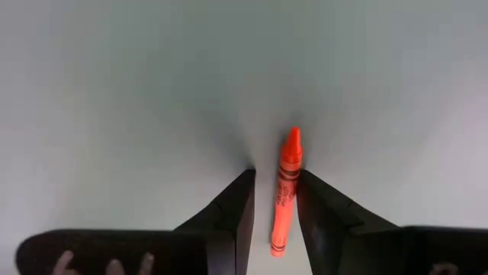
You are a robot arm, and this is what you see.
In camera coordinates, the orange crayon at (284,199) has a depth of eleven centimetres.
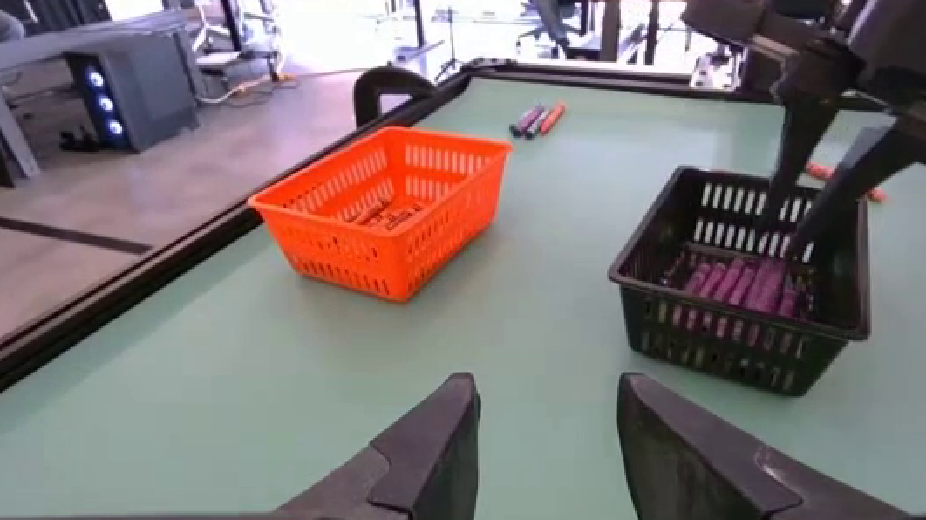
In camera coordinates, the black bin at (735,341) has a depth of twenty-eight centimetres.
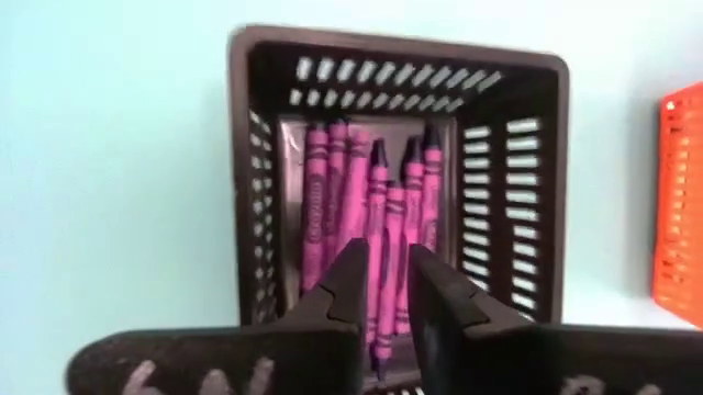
In camera coordinates, the purple crayons at (331,209) has a depth of fourteen centimetres.
